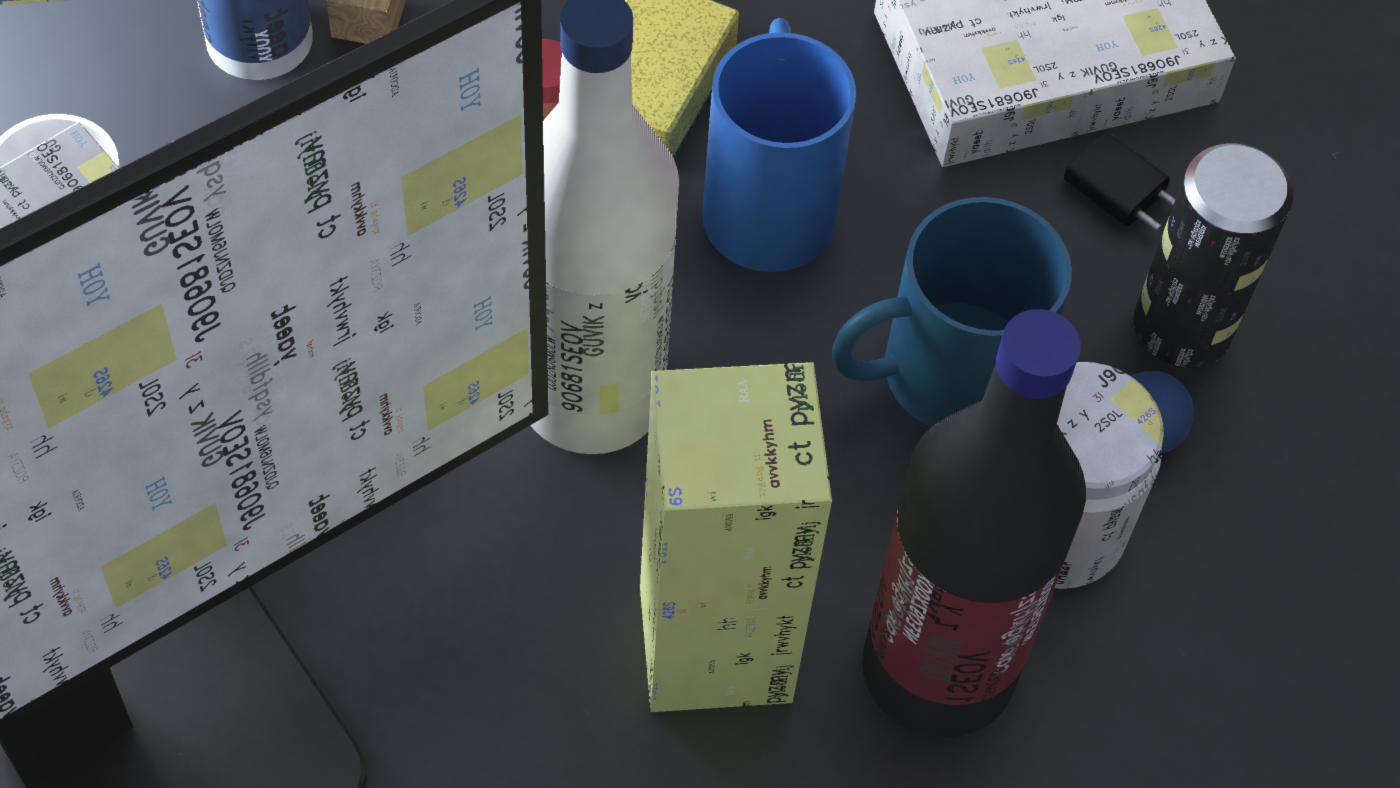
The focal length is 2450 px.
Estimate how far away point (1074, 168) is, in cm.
133.1
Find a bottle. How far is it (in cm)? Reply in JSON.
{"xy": [604, 239], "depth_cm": 108.2}
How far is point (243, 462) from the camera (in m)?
1.004
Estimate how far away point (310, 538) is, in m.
1.091
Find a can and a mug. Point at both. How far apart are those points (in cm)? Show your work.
Can: pixel (1212, 254), depth ≈ 119.4 cm
Mug: pixel (770, 181), depth ≈ 123.5 cm
Difference across the image ≈ 21.8 cm
Depth difference = 123.5 - 119.4 = 4.1 cm
Distance = sqrt(difference across the image^2 + depth difference^2) = sqrt(21.8^2 + 4.1^2) = 22.2 cm
